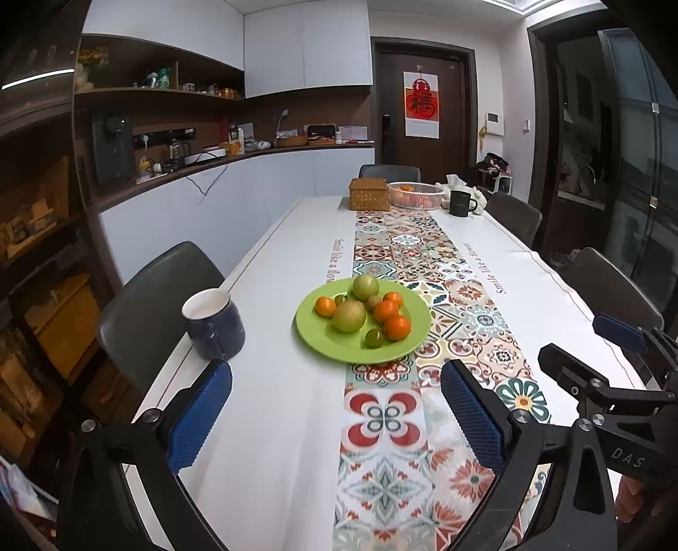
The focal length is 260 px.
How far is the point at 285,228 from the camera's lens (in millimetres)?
866

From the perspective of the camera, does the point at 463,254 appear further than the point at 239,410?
Yes

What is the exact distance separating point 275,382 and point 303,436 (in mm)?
93

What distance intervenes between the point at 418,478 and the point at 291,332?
295mm

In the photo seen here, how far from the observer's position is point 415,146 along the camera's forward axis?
213.7 centimetres

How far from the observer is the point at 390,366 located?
1.147ft

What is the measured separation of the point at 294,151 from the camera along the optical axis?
1854mm

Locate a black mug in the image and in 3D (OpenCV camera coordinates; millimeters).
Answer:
[461, 202], at (497, -341, 912)

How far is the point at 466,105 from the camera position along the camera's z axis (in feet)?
5.845

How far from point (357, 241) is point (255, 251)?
29.2 centimetres

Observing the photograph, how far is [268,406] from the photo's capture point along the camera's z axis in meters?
0.302

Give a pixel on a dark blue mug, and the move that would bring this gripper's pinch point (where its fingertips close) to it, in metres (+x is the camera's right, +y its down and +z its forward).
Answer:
(212, 322), offset (-0.170, 0.012, 0.197)

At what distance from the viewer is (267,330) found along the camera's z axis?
42.8 centimetres

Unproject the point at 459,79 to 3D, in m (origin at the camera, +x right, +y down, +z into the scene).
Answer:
(1.182, -2.000, 1.681)

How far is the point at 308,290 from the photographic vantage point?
0.530 meters

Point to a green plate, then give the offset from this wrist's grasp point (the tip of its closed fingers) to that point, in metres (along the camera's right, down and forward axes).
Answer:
[322,345], offset (-0.019, 0.048, 0.239)

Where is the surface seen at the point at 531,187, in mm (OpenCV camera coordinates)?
(1515, -786, 1493)

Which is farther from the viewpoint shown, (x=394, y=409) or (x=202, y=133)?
(x=202, y=133)

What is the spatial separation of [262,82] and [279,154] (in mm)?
667

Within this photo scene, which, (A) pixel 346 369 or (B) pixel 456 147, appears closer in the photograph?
(A) pixel 346 369

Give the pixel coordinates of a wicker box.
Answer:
(369,193)
